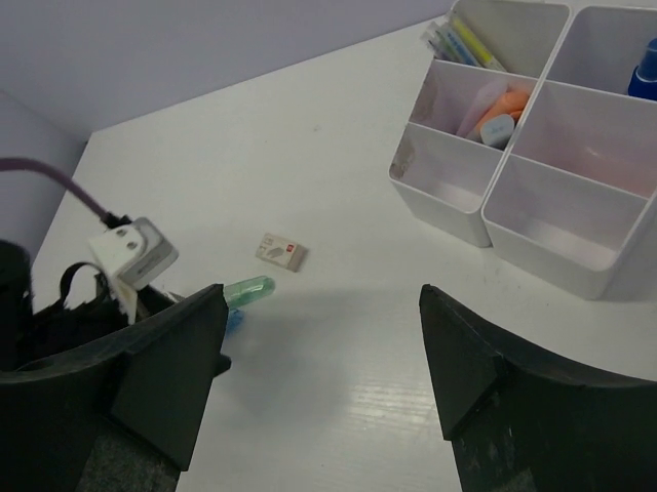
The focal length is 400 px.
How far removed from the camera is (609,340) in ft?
0.970

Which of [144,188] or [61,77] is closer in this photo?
[144,188]

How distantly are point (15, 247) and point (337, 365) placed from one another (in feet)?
0.879

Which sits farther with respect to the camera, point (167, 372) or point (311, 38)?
point (311, 38)

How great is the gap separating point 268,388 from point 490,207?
274 millimetres

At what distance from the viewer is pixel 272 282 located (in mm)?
457

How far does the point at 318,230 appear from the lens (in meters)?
0.462

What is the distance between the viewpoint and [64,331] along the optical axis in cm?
29.3

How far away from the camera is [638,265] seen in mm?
307

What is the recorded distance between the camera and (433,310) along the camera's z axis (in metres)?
0.130

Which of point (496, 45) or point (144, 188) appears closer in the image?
point (496, 45)

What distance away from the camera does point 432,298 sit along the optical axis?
13.1cm

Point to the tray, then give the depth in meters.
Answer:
(481, 210), 0.303 meters

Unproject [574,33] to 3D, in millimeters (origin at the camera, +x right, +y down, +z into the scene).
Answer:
(163, -145, 275)

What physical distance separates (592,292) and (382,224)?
0.201 m

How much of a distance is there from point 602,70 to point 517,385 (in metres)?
0.320

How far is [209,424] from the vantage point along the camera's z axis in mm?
419

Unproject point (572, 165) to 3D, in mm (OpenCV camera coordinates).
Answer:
(198, -65, 336)
